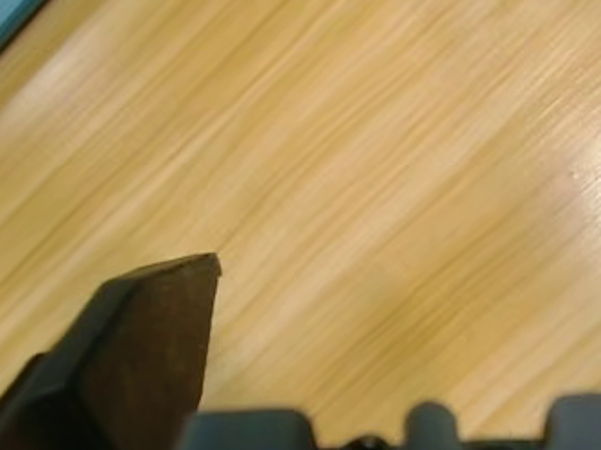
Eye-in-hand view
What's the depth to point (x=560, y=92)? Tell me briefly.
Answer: The distance from the camera to point (x=560, y=92) is 0.230 meters.
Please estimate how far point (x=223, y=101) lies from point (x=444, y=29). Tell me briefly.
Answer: From point (x=223, y=101) to point (x=444, y=29) it is 0.108 meters.
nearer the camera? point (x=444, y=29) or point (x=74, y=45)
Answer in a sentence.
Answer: Between point (x=444, y=29) and point (x=74, y=45), the one that comes first in depth is point (x=444, y=29).
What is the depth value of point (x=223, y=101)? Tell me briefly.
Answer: The range from the camera to point (x=223, y=101) is 0.272 meters.
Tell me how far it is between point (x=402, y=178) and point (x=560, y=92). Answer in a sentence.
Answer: The segment joining point (x=402, y=178) and point (x=560, y=92) has a length of 0.082 meters.
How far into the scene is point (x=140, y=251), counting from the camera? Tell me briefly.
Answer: The camera depth at point (x=140, y=251) is 0.278 meters.
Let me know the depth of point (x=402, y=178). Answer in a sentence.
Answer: Seen from the camera, point (x=402, y=178) lies at a depth of 0.247 meters.
